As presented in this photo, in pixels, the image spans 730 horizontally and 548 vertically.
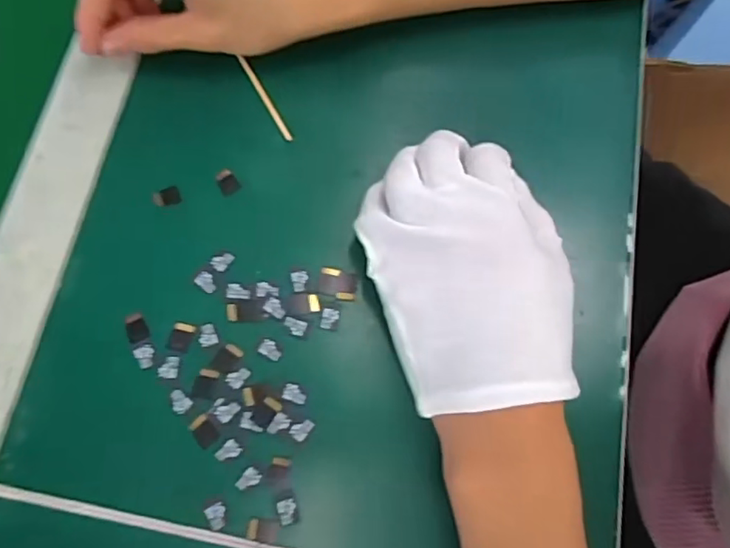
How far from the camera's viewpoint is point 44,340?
293 mm

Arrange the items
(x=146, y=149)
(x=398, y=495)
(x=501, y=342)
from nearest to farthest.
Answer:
(x=501, y=342)
(x=398, y=495)
(x=146, y=149)

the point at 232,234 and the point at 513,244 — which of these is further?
the point at 232,234

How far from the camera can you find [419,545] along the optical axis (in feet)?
0.938

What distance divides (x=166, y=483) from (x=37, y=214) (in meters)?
0.159

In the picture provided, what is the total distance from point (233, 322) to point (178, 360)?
0.109 ft

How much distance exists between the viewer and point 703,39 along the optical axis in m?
0.888

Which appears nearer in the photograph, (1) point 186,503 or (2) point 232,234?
(1) point 186,503

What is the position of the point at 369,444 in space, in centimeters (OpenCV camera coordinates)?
(0.2, 8.4, 29.7)

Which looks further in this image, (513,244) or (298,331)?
(298,331)

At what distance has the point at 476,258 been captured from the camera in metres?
0.270

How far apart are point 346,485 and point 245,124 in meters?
0.202

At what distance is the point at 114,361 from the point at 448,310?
16.9 centimetres

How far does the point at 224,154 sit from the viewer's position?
1.076ft

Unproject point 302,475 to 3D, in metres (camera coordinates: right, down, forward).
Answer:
(-0.031, 0.097, 0.288)

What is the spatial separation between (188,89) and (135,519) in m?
0.229

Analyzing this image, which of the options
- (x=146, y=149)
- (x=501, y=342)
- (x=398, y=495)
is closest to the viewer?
(x=501, y=342)

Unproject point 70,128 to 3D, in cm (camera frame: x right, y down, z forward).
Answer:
(-16.8, -8.3, 32.4)

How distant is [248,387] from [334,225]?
9.7cm

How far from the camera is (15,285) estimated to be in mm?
297

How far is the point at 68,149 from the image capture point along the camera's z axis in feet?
1.050

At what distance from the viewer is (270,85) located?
339mm

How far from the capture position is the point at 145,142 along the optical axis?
0.324 metres
